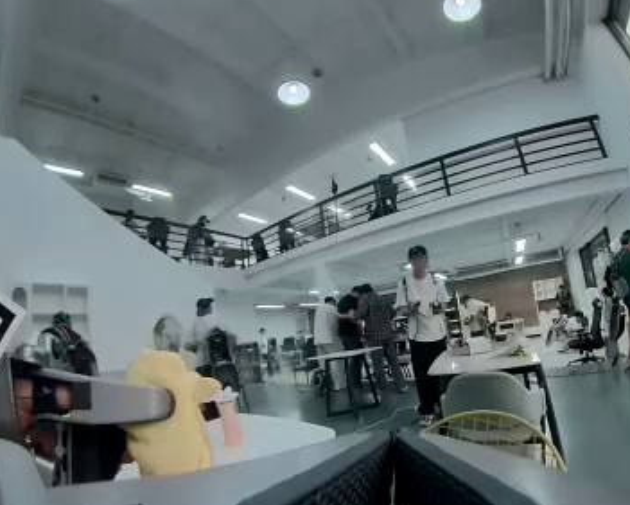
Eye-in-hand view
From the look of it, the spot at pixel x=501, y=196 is 3.34 m from the camera.
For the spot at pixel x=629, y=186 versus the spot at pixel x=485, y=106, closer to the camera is the spot at pixel x=629, y=186.
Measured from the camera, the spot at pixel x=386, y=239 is 4.44 m away.
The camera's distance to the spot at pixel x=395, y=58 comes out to 4.29 m.
